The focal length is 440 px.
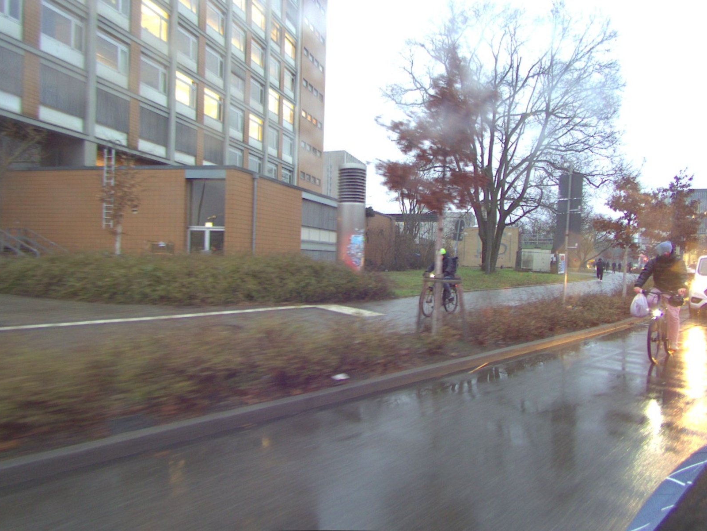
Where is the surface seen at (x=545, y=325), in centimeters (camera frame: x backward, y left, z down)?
(-928, -392, 118)

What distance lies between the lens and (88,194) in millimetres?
20867

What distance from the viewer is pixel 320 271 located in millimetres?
13332

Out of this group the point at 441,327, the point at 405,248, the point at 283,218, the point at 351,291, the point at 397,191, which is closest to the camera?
the point at 441,327

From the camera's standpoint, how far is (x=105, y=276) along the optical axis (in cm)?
1152

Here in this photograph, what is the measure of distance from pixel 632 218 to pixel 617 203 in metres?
0.97

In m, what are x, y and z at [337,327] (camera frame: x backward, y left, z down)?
(-6.97, 0.26, 0.95)

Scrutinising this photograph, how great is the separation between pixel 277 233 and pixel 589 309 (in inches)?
602

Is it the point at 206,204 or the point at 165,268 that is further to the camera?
the point at 206,204

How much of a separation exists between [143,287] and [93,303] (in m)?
1.27

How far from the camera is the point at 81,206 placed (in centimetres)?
2098

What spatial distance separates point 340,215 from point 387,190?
21.2 ft

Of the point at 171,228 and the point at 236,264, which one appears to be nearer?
the point at 236,264

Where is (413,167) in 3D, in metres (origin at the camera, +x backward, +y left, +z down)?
(-7.25, -0.98, -1.56)

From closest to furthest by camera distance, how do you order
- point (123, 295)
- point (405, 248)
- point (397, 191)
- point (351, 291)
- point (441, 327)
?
point (441, 327), point (397, 191), point (123, 295), point (351, 291), point (405, 248)

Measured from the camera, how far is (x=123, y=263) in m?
12.2

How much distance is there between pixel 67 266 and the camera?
1202 cm

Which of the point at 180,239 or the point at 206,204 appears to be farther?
the point at 206,204

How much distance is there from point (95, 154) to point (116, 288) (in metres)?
18.3

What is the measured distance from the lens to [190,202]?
20.1 meters

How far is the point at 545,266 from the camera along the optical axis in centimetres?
4179

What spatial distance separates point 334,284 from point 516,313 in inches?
206

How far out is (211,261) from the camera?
12.1m
